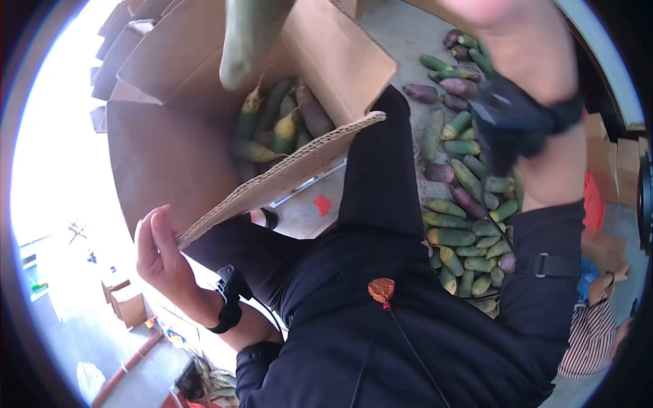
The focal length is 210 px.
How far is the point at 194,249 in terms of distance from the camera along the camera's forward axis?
341mm

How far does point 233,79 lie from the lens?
6.77 inches

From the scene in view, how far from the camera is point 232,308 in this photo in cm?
24.8

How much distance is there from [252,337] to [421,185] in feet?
2.36

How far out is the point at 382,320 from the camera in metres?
0.20

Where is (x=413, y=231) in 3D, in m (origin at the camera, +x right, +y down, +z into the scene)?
(0.165, 0.060, 0.430)

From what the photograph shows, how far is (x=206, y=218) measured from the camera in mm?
164

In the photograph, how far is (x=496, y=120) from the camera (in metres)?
0.07

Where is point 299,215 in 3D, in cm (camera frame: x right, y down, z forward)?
(-13.7, 4.3, 76.5)

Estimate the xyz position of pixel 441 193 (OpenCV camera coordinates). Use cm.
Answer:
(40.4, -3.9, 73.8)

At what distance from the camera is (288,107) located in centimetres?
55.1

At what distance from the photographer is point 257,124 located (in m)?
0.54

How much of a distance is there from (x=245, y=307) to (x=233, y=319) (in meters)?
0.04

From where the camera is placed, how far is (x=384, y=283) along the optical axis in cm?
25.8
